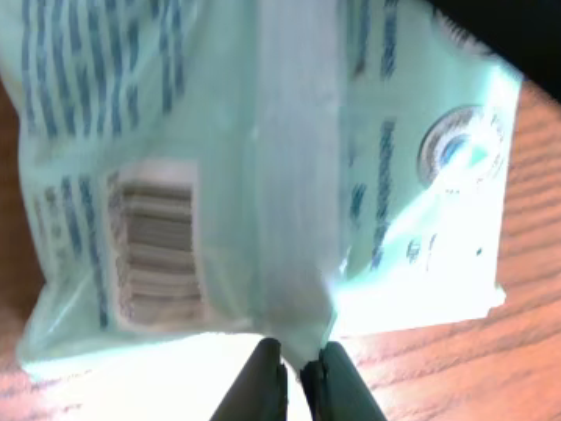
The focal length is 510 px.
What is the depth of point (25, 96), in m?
0.072
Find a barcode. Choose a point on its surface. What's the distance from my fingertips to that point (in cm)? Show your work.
Where the fingertips would meet: at (295, 368), depth ≈ 9.5 cm
Barcode: at (160, 298), depth ≈ 8.7 cm
Ahead = object depth - fingertip depth = 8.7 - 9.5 = -0.8 cm
Right of the fingertips ≈ -2.3 cm
Down from the fingertips ≈ -1.5 cm
Straight-line distance = √(ahead² + right² + down²) = √((-0.8)² + (-2.3)² + (-1.5)²) = 2.9 cm
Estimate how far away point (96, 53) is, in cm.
7.2
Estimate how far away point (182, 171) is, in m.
0.078
